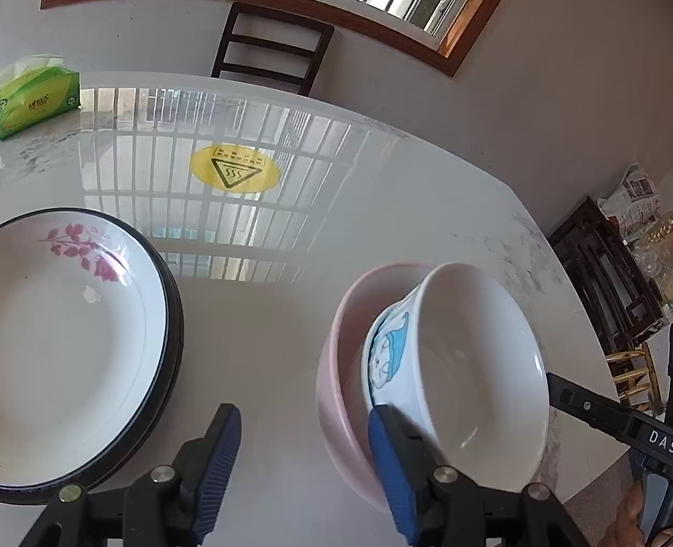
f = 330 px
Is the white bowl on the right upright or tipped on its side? Tipped on its side
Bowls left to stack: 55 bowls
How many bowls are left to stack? There are 55 bowls left to stack.
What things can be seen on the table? There are bowls, dishes, a green tissue pack and a yellow warning sticker on the table.
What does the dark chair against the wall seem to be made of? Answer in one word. Wood
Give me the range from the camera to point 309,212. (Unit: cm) 32.2
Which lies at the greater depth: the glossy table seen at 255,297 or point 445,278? glossy table seen at 255,297
